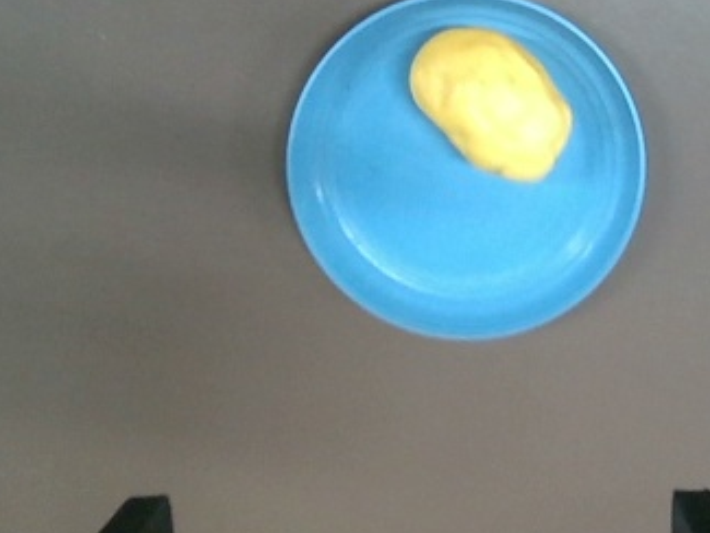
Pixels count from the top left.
If we only count the gripper's forward direction, how far is the potato at (x=488, y=103) from the fingertips? In inches, please. Use a full sentence. Projected onto the approach axis, the distance from the fingertips to the potato at (x=488, y=103) comes to 10.5 inches.
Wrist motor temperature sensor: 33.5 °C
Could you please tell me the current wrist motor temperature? The wrist motor temperature is 33.5 °C.
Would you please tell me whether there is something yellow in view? Yes, there is a yellow, lumpy object in view.
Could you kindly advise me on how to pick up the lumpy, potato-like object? Please close the gripper gently across its narrower side, so that it is held securely without being squashed or slipping.
From what the wrist cam shows, up or down to be dead-on the potato at (x=488, y=103)? Use a full sentence. Going by the hand-eye camera, the hand must shift toward the potato at (x=488, y=103) up.
The plate at (x=453, y=252) — how far ahead of the fingertips along the approach axis? In inches, please. Use a full sentence. The gripper's remaining advance to be level with the plate at (x=453, y=252) is 12.8 inches.
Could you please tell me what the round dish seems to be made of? It seems to be made of smooth, slightly shiny plastic.
Lateral offset, tool tip to the potato at (x=488, y=103)? In inches, please. Use a full sentence. Lining my fingers up with the potato at (x=488, y=103) takes a sideways move of 0.7 inches to the right.
